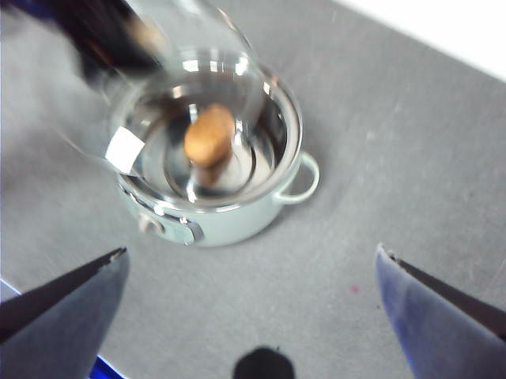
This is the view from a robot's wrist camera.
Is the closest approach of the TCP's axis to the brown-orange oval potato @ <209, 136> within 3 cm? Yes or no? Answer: No
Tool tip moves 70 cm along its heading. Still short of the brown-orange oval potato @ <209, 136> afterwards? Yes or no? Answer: No
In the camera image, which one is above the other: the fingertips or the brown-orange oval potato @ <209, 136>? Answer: The brown-orange oval potato @ <209, 136>
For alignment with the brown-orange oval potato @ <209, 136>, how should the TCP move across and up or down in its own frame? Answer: 6.3 cm to the left / 3.2 cm down
